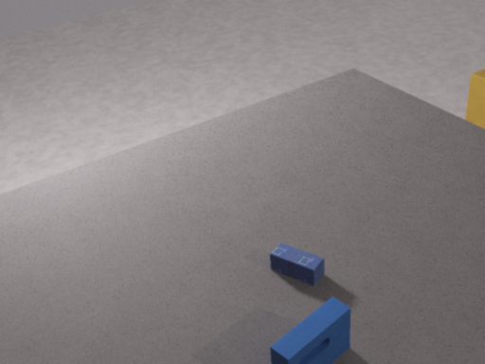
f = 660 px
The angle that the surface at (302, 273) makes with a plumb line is 0 degrees.
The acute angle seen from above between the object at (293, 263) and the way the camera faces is 53 degrees.
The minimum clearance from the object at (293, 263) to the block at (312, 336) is 111 millimeters.
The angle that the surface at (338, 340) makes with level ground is 90 degrees.
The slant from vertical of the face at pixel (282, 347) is 89 degrees.
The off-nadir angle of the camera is 57 degrees.
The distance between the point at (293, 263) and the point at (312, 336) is 212 millimeters.
